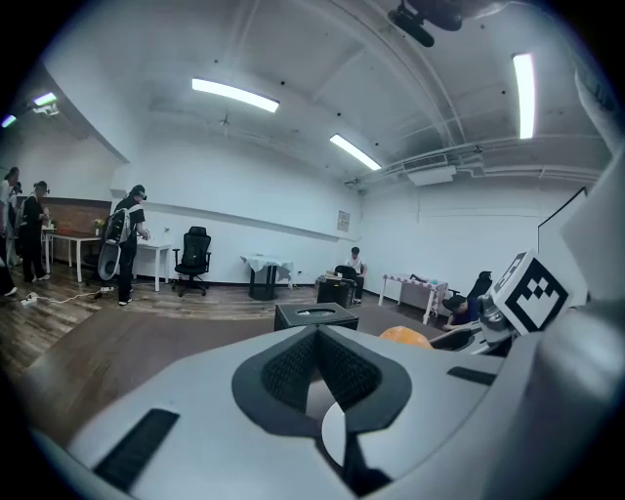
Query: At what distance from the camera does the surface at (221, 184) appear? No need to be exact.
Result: It's about 2.7 meters away.
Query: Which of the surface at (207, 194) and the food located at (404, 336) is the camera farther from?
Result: The farther one is the surface at (207, 194).
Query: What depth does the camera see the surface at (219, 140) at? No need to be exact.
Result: Somewhere near 2.5 meters.
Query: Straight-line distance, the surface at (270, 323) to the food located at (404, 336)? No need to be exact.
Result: The distance is about 0.5 meters.
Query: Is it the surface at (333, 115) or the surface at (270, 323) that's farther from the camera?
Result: The surface at (333, 115) is further.
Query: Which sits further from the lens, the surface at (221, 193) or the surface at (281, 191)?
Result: The surface at (281, 191) is the farther one.
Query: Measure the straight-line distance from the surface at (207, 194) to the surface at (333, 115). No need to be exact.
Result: 2.9 meters or so.
